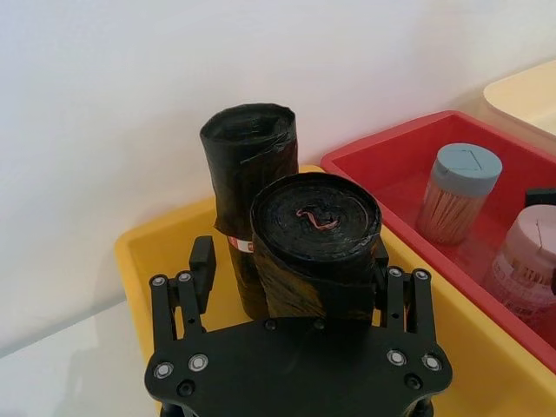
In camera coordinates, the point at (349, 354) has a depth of 10.5 cm.
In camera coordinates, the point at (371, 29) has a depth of 28.4 cm.
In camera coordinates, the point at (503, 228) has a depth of 32.6 cm.
